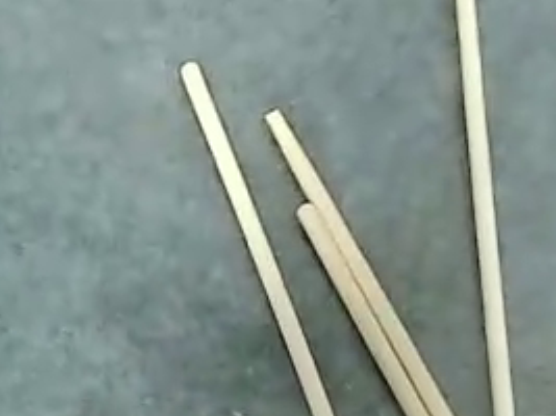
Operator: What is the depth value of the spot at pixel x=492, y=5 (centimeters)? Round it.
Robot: The camera is 31 centimetres from the spot at pixel x=492, y=5.
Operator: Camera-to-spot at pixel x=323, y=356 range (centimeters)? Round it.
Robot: Close to 27 centimetres.
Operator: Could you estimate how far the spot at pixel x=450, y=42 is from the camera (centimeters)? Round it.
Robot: About 30 centimetres.
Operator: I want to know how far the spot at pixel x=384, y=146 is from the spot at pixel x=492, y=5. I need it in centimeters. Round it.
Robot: About 6 centimetres.
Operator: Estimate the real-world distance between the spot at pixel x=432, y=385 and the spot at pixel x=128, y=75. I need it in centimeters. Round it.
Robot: Roughly 13 centimetres.
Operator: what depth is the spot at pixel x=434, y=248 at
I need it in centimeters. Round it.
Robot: The camera is 29 centimetres from the spot at pixel x=434, y=248.
